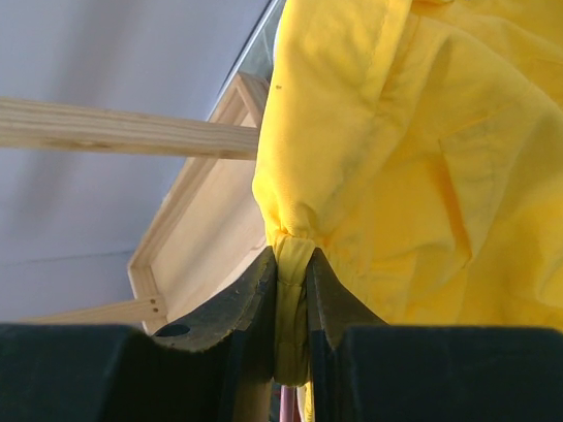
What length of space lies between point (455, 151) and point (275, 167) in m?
0.12

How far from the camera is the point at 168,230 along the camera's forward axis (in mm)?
855

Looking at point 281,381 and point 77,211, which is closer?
point 281,381

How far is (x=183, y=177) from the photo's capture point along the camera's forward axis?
730mm

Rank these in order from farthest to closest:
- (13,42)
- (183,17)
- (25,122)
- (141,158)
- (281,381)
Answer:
1. (141,158)
2. (183,17)
3. (13,42)
4. (25,122)
5. (281,381)

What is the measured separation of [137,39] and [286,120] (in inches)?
21.34

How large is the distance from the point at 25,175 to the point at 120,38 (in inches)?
12.07

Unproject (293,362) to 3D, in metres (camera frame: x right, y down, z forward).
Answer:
(0.004, 0.046, 0.123)

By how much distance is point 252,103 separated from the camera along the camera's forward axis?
0.56 m

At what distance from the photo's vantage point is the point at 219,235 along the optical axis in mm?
723

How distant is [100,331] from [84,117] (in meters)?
0.42

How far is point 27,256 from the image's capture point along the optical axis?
88.7cm

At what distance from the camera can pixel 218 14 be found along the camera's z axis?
2.021ft

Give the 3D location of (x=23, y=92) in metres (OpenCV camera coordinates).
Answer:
(-0.360, -0.166, 0.584)

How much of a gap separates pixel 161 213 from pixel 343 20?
2.290ft

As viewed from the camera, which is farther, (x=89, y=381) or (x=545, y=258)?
(x=545, y=258)

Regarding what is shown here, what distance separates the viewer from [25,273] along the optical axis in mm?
891

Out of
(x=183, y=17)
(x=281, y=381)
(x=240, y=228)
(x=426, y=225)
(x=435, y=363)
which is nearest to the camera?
(x=435, y=363)

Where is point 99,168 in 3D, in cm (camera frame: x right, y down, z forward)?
(-33.6, -7.9, 77.2)

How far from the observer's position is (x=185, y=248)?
2.699 ft

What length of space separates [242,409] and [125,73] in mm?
654

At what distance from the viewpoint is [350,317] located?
0.08m

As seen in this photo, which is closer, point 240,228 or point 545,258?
point 545,258
